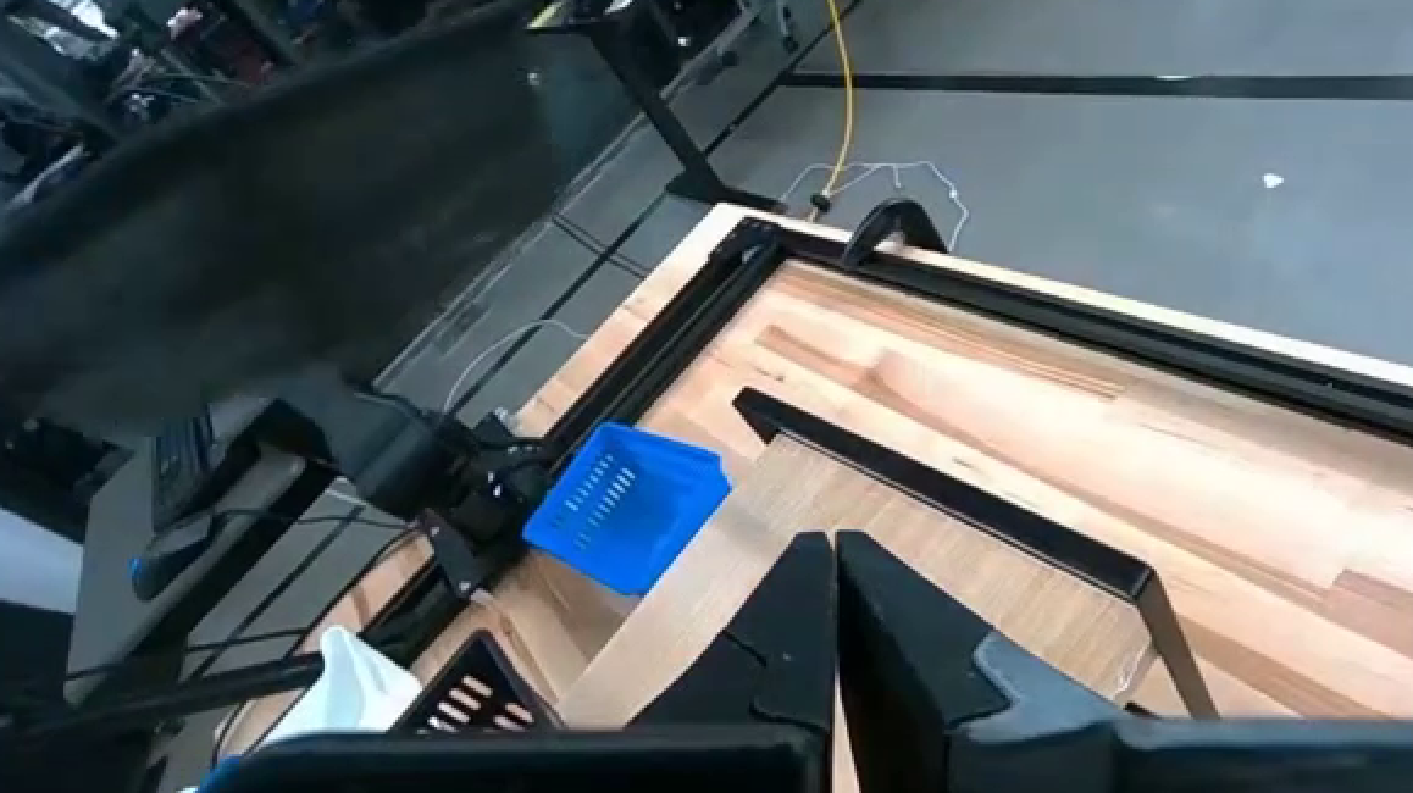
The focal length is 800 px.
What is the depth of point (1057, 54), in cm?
248.8
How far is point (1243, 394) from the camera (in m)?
0.45
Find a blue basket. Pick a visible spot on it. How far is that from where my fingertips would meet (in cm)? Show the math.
Where the fingertips would meet: pixel (838, 563), depth ≈ 10.9 cm
Blue basket: pixel (640, 489), depth ≈ 66.6 cm
Forward = object depth − fingertip depth = 66.6 − 10.9 = 55.7 cm
Right of the fingertips ≈ -11.2 cm
Down from the fingertips ≈ 3.3 cm
Straight-line distance = √(forward² + right² + down²) = √(55.7² + (-11.2)² + 3.3²) = 56.9 cm
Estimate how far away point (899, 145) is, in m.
2.66
